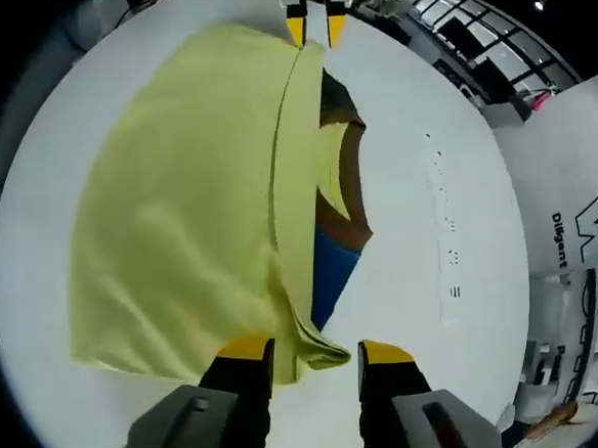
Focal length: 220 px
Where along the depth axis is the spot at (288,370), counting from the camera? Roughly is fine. 12 centimetres.
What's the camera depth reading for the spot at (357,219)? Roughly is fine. 17 centimetres.
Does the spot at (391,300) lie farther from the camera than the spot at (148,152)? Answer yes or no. Yes.
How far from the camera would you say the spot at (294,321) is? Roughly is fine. 13 centimetres.
